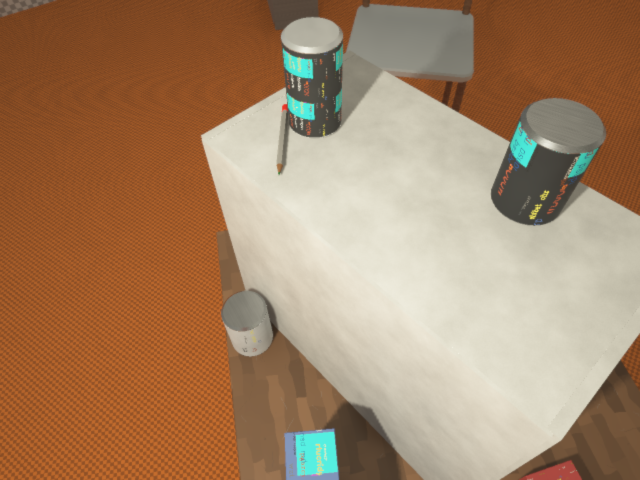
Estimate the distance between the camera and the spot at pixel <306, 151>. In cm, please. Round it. The depth of the spot at pixel <306, 151> is 57 cm.
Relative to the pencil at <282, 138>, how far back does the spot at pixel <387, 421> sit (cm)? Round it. The spot at pixel <387, 421> is more remote from the camera than the pencil at <282, 138> by 11 cm.
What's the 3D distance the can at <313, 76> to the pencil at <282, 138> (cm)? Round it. The distance separating the can at <313, 76> and the pencil at <282, 138> is roughly 9 cm.
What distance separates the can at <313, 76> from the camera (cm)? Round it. The camera's distance to the can at <313, 76> comes out to 51 cm.
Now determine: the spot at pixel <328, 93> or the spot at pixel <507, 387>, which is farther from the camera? As for the spot at pixel <328, 93> and the spot at pixel <507, 387>, the farther away is the spot at pixel <328, 93>.
